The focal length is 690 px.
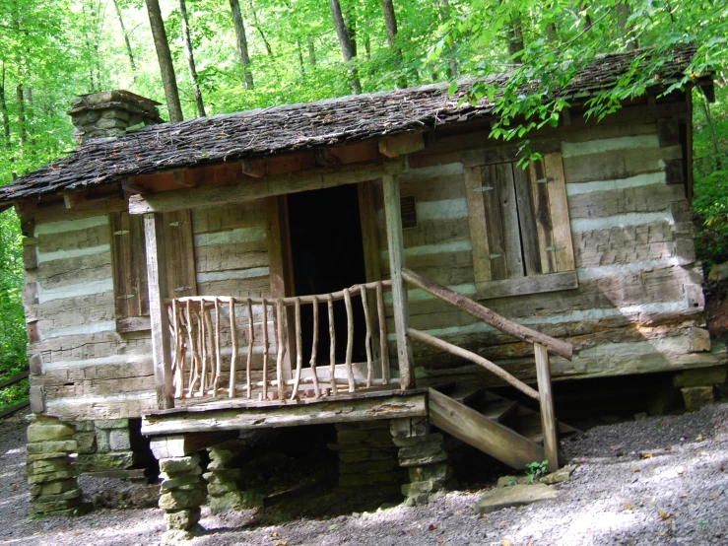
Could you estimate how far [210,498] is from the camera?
825cm

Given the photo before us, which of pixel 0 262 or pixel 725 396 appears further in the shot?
pixel 0 262

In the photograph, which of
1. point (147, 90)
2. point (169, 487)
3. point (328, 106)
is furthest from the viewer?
point (147, 90)

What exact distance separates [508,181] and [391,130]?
2081 mm

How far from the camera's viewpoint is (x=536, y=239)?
7.71m

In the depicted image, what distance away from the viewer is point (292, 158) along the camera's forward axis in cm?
701

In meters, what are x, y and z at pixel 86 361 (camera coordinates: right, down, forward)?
(-3.59, 1.14, 8.90)

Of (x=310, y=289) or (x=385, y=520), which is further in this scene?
(x=310, y=289)

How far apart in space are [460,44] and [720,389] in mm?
9410

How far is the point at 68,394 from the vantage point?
8.97 metres

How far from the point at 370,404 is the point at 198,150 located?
3161mm

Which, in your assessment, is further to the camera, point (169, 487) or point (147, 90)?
point (147, 90)

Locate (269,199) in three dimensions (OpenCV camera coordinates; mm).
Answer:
(-1133, -879, 8242)

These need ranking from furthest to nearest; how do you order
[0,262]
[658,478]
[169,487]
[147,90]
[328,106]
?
[147,90] → [0,262] → [328,106] → [169,487] → [658,478]

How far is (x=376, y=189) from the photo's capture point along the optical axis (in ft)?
26.7

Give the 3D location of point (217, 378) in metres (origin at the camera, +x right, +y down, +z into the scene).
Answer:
(-1.46, 1.05, 6.85)

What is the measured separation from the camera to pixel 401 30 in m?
15.0

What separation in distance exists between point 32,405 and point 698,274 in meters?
8.29

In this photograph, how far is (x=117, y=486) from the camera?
9328mm

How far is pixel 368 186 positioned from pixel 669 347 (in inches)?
149

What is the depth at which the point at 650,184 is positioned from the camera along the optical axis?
24.8 feet

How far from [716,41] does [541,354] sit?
2.96 m

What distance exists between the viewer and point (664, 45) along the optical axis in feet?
21.3
